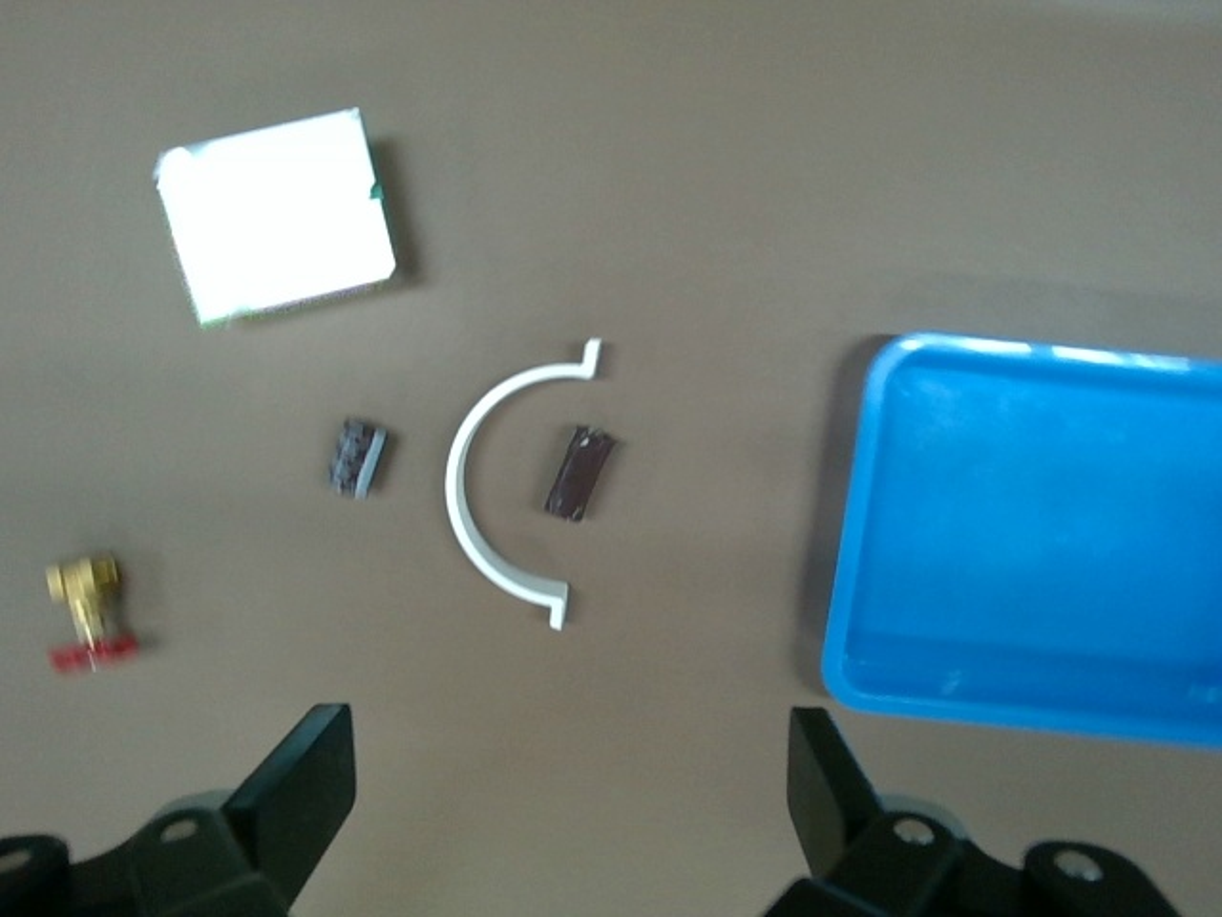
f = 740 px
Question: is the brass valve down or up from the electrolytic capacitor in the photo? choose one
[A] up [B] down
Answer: B

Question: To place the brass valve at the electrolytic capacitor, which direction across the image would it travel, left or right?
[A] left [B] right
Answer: B

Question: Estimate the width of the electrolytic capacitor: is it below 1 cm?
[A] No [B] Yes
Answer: A

